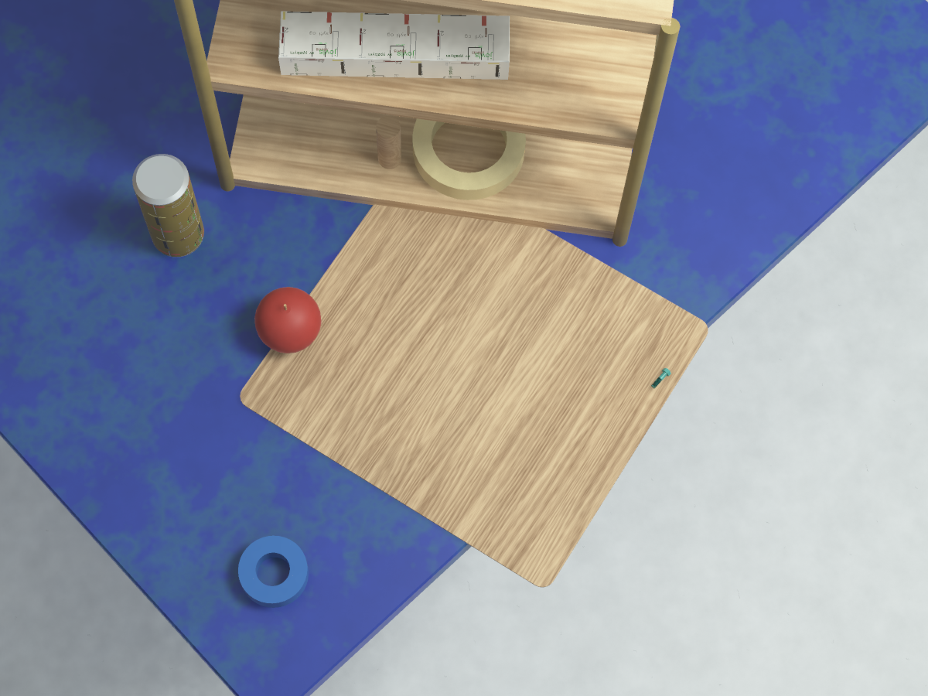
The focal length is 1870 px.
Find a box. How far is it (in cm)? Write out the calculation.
Position in the image: (394, 45)
Opposite edges: (279, 43), (509, 47)
Size in the image = √((509 - 279)² + (47 - 43)²) = 230 px
True size ≈ 20.5 cm
Distance = focal length · true size / size in the image = 1870 · 20.5 / 230 = 166.7 cm
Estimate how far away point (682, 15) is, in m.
1.98
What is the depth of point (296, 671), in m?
1.73
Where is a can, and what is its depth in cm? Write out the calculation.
Position in the image: (168, 205)
Opposite edges: (143, 214), (194, 197)
Size in the image = √((194 - 143)² + (214 - 197)²) = 54 px
True size ≈ 5.1 cm
Distance = focal length · true size / size in the image = 1870 · 5.1 / 54 = 176.6 cm
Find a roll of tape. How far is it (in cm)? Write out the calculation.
Position in the image: (266, 552)
Opposite edges: (273, 536), (273, 607)
Size in the image = 607 - 536 = 71 px
True size ≈ 6.7 cm
Distance = focal length · true size / size in the image = 1870 · 6.7 / 71 = 176.5 cm
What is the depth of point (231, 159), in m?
1.89
